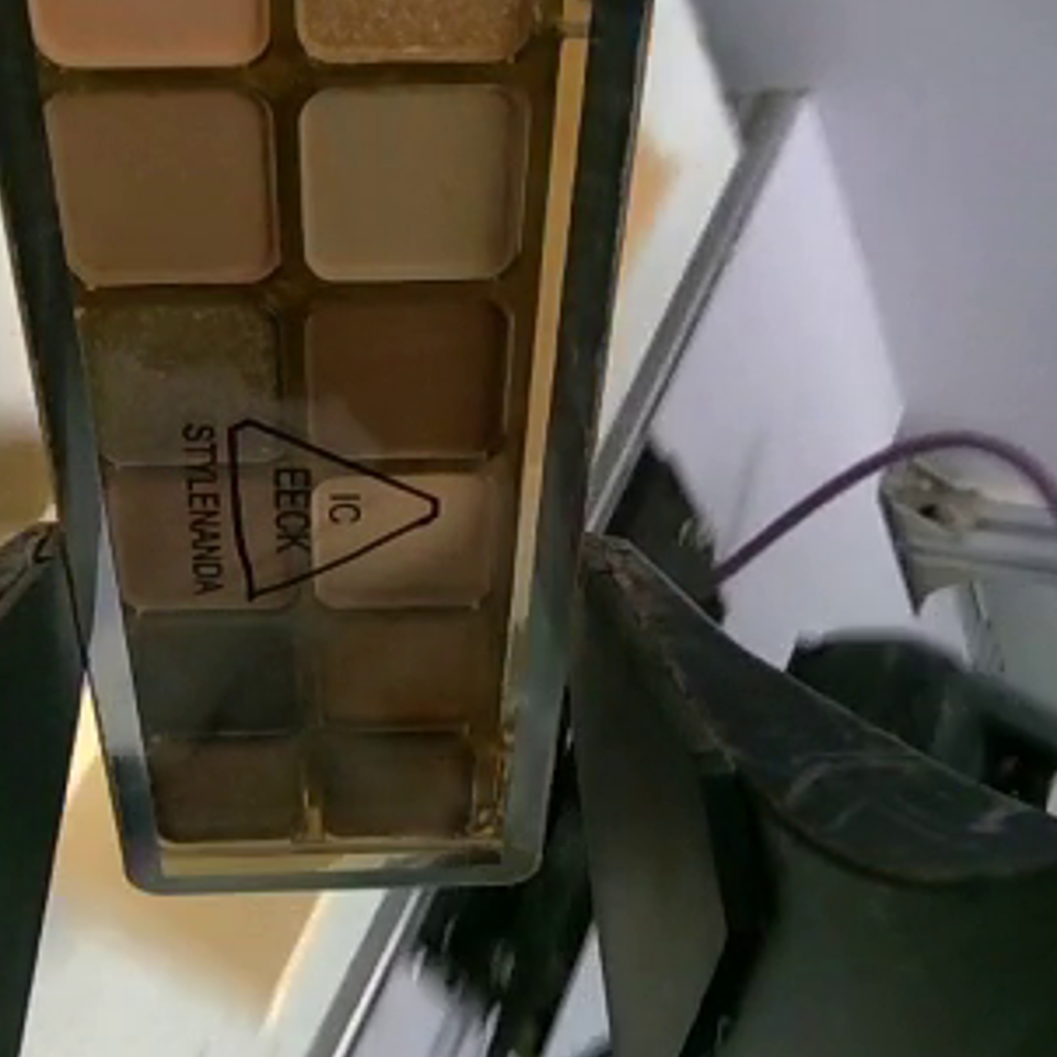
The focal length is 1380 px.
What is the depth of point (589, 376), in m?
0.124
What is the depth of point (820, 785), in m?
0.080
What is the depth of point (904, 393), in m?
0.729
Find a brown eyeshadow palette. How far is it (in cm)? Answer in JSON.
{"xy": [316, 183], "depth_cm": 11.2}
